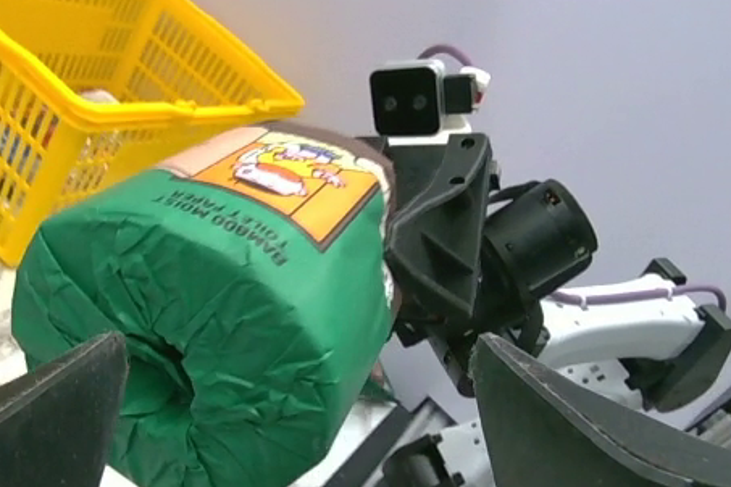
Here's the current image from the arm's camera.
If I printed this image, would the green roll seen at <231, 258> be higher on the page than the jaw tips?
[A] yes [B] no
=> [A]
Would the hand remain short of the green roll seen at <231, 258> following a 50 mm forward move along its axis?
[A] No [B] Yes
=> [A]
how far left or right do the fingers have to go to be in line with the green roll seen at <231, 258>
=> 1.8 cm to the left.
